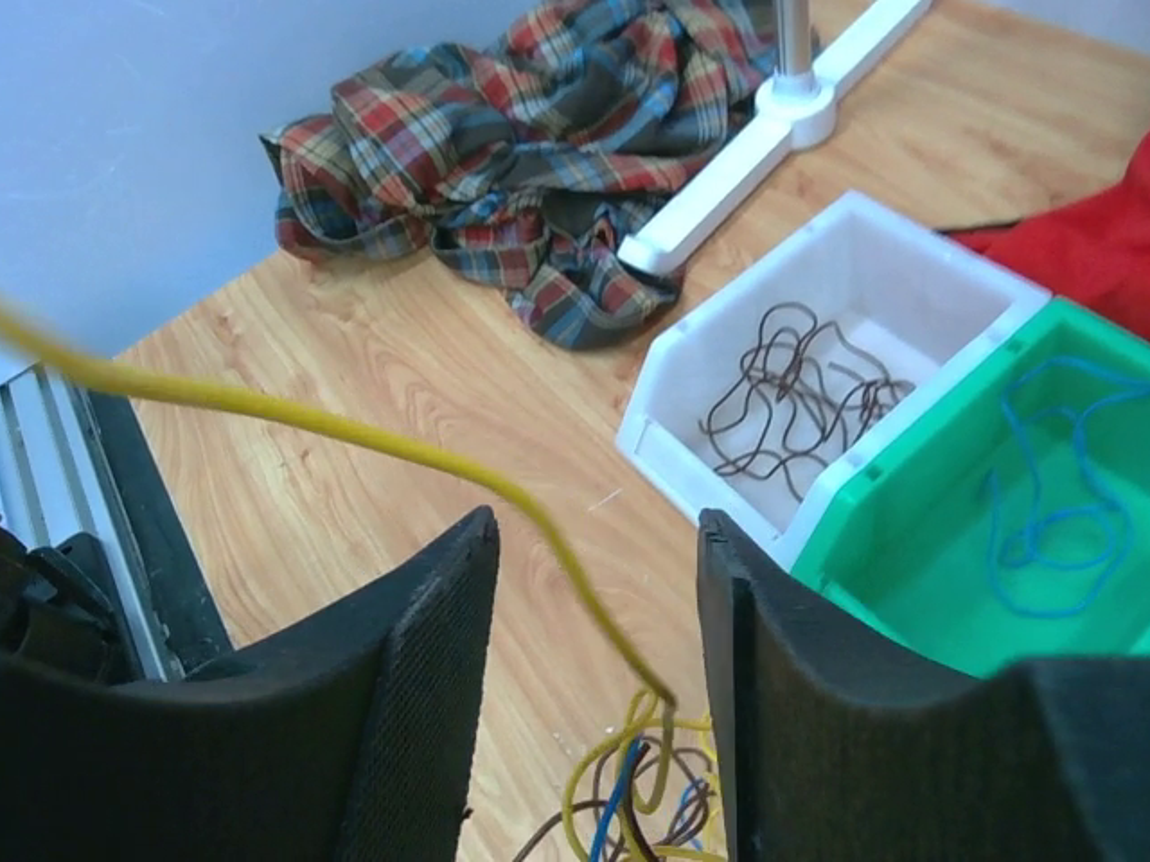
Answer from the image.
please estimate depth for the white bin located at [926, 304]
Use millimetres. 403 mm.
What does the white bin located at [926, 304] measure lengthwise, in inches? Looks like 7.3 in.
